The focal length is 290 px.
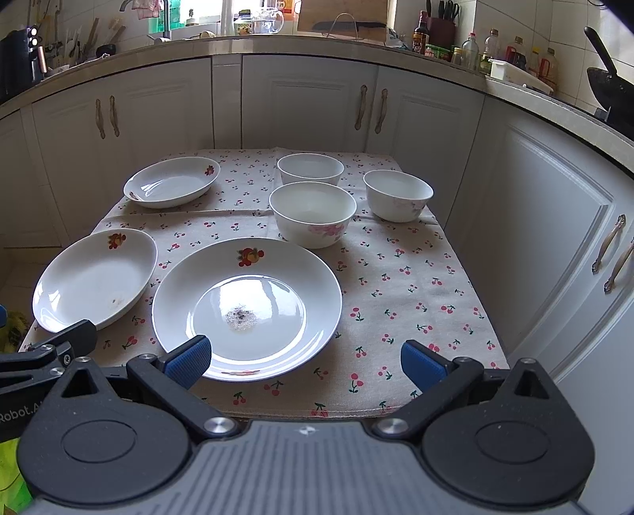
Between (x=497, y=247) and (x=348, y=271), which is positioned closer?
(x=348, y=271)

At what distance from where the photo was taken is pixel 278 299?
0.308 metres

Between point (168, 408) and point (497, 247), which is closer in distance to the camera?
point (168, 408)

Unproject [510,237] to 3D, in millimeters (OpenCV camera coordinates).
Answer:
(579, -96, 691)

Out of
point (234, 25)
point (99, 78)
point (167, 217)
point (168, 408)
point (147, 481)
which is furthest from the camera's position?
point (234, 25)

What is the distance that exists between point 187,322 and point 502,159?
90.3cm

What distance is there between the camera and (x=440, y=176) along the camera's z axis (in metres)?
0.916

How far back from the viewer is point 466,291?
0.336m

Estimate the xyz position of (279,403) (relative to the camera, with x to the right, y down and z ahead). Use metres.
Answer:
(-0.023, 0.109, 0.225)

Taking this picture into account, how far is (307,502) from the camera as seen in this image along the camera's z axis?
36 millimetres

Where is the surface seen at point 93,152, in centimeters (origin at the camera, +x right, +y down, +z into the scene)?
(-75.2, -41.7, 77.2)

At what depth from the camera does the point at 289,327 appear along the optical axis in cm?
28.4

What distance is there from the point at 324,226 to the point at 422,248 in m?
0.158

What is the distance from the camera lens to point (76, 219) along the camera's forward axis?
3.095 feet

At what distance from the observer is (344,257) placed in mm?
374

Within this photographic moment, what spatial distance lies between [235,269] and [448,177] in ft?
2.920

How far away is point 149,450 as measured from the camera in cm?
4.3

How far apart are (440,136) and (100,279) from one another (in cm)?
97.1

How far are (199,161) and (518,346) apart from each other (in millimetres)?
901

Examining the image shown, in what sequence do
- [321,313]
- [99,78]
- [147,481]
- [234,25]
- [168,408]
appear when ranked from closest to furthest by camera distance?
[147,481]
[168,408]
[321,313]
[99,78]
[234,25]

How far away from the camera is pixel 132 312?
0.932 ft

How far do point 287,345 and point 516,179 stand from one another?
0.781 metres
